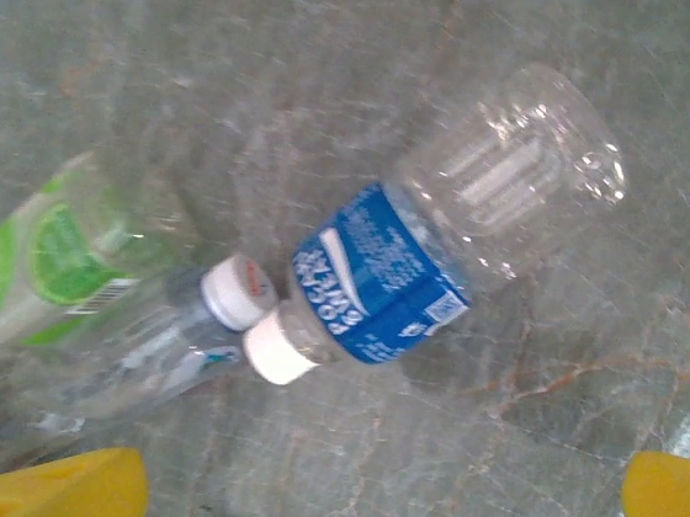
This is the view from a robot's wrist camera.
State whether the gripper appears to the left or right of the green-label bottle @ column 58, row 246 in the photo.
Right
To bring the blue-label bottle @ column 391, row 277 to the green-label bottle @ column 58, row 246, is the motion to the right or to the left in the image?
Left
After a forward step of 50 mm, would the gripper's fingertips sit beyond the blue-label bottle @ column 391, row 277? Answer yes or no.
No
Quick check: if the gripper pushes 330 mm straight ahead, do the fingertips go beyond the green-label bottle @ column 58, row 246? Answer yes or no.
Yes
